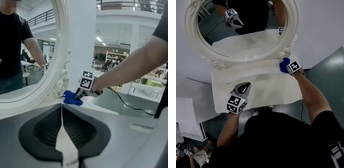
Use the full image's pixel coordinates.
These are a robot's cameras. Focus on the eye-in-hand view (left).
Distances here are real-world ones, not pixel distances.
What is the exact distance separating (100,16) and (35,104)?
328.4 centimetres

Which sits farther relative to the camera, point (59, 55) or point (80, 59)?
point (80, 59)

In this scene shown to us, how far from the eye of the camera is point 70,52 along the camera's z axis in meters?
0.43

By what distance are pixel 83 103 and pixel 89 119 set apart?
606mm

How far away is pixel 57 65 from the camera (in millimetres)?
379

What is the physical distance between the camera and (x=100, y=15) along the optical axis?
214.5 centimetres

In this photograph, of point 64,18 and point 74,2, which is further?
point 74,2

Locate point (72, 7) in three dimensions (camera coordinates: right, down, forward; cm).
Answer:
(-3.6, -49.4, 33.6)

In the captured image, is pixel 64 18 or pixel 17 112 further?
pixel 64 18

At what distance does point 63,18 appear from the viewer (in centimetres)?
28.8

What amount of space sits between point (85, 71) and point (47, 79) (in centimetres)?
21.7

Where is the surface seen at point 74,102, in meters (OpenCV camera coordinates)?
(-0.058, 0.121, 0.500)

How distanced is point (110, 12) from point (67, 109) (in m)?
3.26

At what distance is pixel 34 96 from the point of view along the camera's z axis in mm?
292

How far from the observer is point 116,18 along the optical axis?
2092 millimetres

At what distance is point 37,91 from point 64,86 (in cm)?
20.4

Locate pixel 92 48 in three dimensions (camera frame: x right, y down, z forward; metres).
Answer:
(0.135, -0.479, 0.977)

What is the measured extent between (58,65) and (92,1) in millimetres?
1030

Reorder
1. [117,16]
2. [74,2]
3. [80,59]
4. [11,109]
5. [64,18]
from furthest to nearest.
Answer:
[117,16], [80,59], [74,2], [64,18], [11,109]

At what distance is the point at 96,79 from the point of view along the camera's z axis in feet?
1.34

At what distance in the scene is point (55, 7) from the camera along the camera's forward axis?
0.798 ft

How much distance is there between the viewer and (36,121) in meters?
0.06

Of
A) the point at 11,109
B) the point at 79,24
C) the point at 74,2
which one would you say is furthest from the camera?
the point at 79,24
